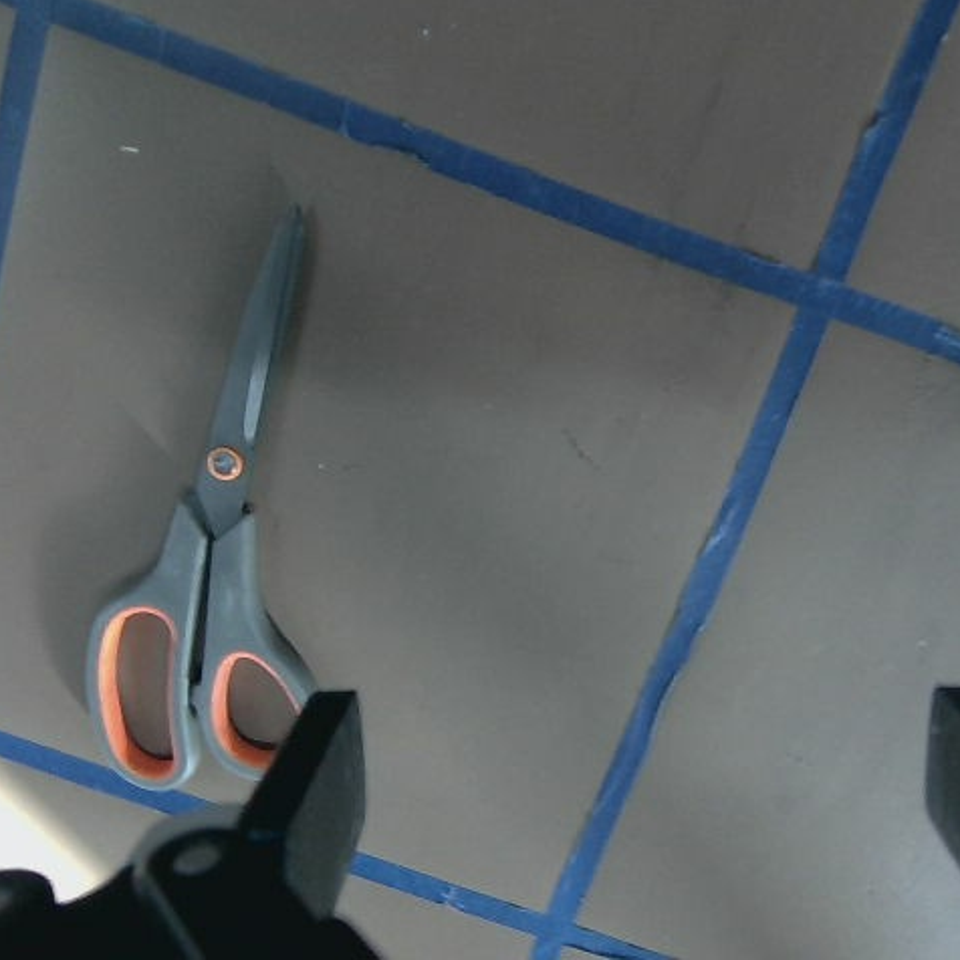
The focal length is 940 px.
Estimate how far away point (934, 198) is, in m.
0.270
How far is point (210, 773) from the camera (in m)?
0.326
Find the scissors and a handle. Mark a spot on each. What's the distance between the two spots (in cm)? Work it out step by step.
Scissors: pixel (190, 626), depth ≈ 30.2 cm
Handle: pixel (160, 602), depth ≈ 30.0 cm
Offset in the image plane ≈ 1.2 cm
Depth offset = 30.2 - 30.0 = 0.2 cm
Total distance = sqrt(offset in the image plane^2 + depth offset^2) = sqrt(1.2^2 + 0.2^2) = 1.2 cm
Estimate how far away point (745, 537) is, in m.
0.298
